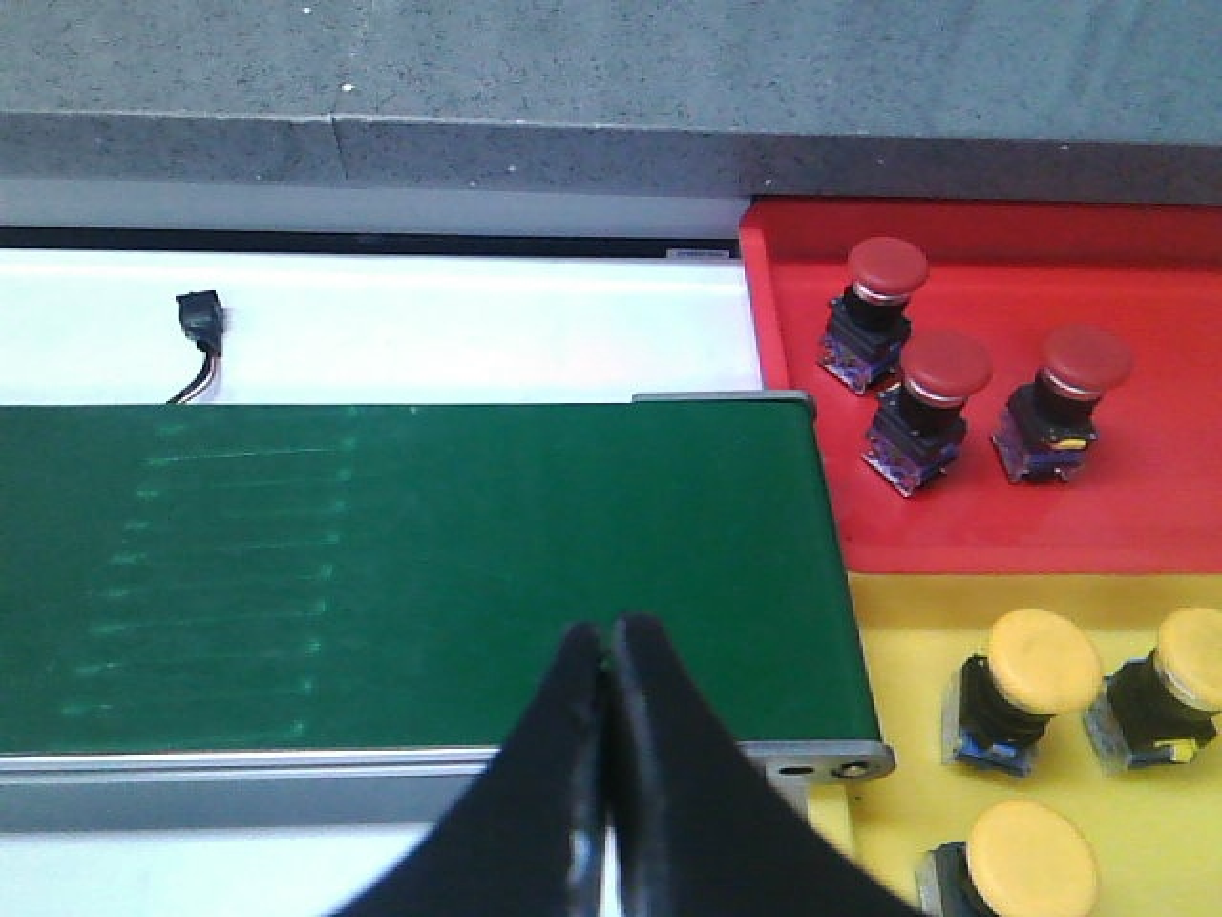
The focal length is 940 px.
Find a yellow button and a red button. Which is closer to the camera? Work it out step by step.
Yellow button: pixel (1033, 868), depth: about 27.7 cm
Red button: pixel (948, 367), depth: about 40.3 cm
Depths: 27.7 < 40.3
Answer: yellow button
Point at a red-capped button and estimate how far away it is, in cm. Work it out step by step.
Pixel: (888, 266)
Endpoints: (848, 266), (927, 266)
Size in the image = 927 - 848 = 79 px
True size: about 3.5 cm
Distance from the camera = focal length * true size / size in the image = 940 * 3.5 / 79 = 41.6 cm
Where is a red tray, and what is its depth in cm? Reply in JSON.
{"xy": [1020, 268], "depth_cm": 55.6}
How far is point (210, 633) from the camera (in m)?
0.329
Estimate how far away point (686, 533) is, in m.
0.360
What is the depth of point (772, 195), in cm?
52.0
